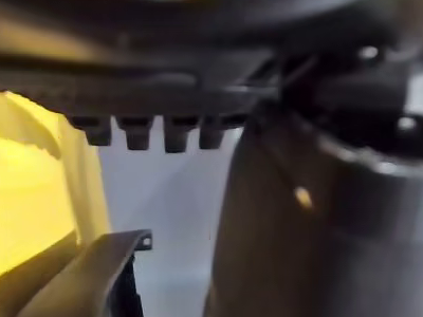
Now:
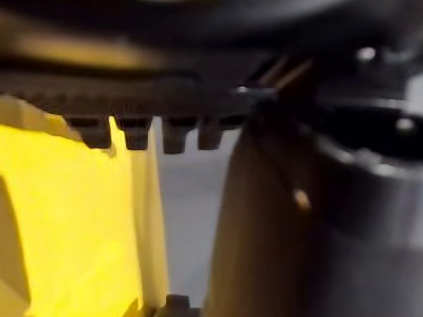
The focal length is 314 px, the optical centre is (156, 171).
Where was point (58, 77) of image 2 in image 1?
on the gripper
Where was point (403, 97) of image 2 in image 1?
on the gripper
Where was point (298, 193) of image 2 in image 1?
on the gripper
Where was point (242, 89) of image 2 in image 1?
on the gripper
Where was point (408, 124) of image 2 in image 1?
on the gripper
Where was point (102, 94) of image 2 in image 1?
on the gripper
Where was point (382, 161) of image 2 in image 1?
on the gripper
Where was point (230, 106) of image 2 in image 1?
on the gripper
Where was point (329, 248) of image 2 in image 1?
on the gripper
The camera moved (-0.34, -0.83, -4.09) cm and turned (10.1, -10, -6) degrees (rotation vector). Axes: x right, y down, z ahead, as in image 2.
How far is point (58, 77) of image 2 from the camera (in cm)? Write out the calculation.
In image 1: it moves with the camera, so can't triangulate
Estimated depth ≈ 5.7 cm
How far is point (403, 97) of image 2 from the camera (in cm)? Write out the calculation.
In image 1: it moves with the camera, so can't triangulate
Estimated depth ≈ 5.3 cm
